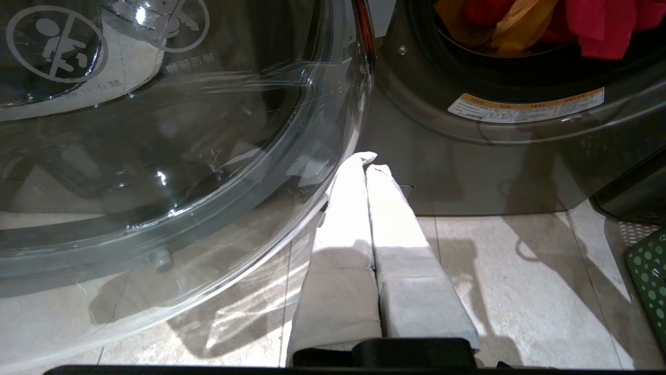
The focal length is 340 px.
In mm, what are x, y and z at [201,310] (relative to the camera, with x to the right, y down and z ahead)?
(-276, 248, 697)

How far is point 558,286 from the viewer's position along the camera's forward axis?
73.8 centimetres

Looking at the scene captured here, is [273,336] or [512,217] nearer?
[273,336]

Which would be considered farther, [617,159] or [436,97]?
[617,159]

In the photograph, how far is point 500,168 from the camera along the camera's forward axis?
0.634 meters

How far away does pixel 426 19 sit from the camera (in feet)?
1.301

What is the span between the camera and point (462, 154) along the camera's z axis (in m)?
0.592

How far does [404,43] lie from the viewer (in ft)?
1.423

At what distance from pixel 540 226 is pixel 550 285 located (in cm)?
14.6

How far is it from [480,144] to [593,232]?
49.3cm

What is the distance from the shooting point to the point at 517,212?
2.655ft

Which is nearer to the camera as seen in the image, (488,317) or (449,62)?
(449,62)

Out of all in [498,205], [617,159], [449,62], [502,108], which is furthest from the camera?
[498,205]

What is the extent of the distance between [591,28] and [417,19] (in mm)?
209

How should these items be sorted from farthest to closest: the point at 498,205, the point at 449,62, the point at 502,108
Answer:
the point at 498,205, the point at 502,108, the point at 449,62

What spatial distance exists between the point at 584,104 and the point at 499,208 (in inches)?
12.03

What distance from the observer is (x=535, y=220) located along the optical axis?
82.4 centimetres

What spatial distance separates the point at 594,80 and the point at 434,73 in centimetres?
25.2

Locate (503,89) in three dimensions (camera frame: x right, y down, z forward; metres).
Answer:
(0.253, -0.152, 0.503)

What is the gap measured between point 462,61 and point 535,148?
230 millimetres

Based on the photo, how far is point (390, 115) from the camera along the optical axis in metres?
0.509

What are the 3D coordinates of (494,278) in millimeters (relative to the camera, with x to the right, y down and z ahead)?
(354, 194, 744)

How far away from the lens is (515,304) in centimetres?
71.5
